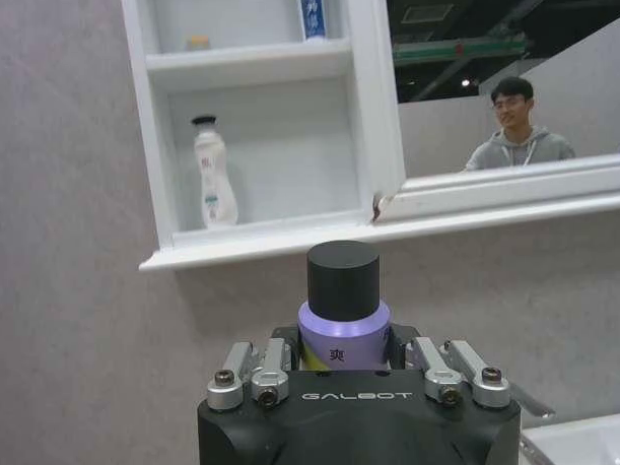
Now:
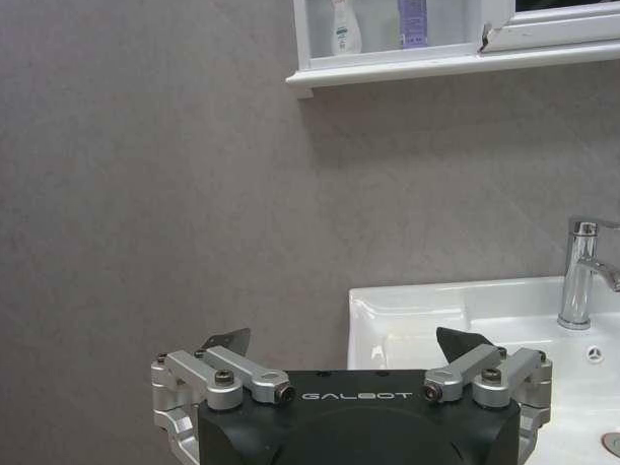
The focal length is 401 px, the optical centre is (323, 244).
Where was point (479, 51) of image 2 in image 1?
[372, 221]
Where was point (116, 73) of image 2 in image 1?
out of view
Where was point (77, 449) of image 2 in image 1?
out of view
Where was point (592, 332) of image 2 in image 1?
out of view
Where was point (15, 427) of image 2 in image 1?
out of view
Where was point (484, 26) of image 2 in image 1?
[374, 196]
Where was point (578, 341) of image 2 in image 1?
out of view
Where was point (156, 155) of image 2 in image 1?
out of view
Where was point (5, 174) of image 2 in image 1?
out of view
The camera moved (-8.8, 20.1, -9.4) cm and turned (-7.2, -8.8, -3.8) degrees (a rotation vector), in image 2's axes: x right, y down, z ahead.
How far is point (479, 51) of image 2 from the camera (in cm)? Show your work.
In image 1: (372, 221)
Lens distortion: small
With the camera's turn undone = (372, 221) rotated by (7.2, 8.8, 3.8) degrees = (441, 174)
Shift in y = 174 - 51 = 123 px
Pixels from centre = 174 - 244 = -70 px
Depth = (focal length · move down - pixels from centre · move ahead) / shift = (401 · 20.1 - (-70) · (-9.4)) / 123 = (8060.1 - 658) / 123 = 7402.1 / 123 = 60.2 cm
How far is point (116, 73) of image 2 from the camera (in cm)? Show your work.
In image 1: out of view, so can't triangulate
Estimated depth ≈ 73.8 cm
